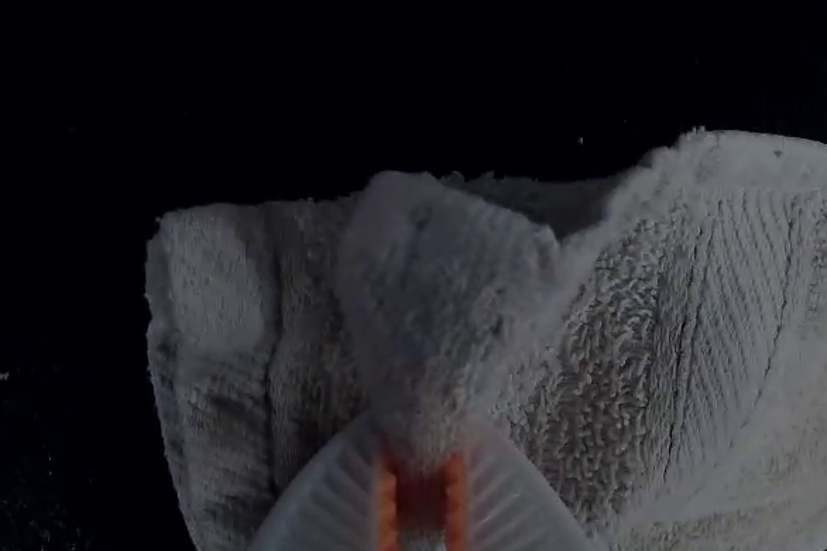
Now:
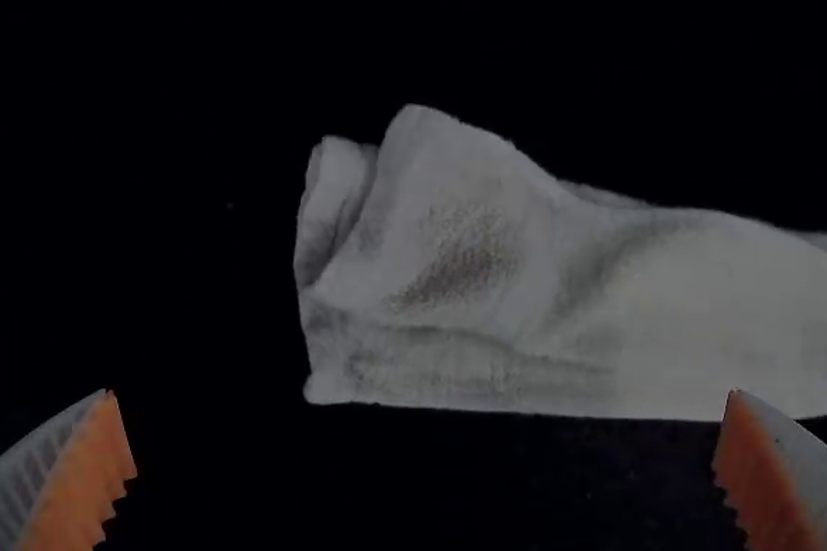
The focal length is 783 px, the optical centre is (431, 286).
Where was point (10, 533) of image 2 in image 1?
on the gripper
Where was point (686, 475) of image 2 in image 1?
out of view
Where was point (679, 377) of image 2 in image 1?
out of view
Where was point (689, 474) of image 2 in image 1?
out of view
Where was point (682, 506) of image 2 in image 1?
out of view
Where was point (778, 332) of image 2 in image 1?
out of view
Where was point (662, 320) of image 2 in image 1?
out of view
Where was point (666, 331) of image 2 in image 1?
out of view
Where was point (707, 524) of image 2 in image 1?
out of view
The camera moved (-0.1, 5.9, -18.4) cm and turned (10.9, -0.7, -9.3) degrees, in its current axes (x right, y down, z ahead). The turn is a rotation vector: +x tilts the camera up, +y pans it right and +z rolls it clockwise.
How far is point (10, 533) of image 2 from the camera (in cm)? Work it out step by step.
Match in image 1: it moves with the camera, so can't triangulate
Depth ~ 8.5 cm
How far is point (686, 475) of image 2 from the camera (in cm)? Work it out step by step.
Match in image 1: out of view, so can't triangulate
Depth ~ 35.1 cm
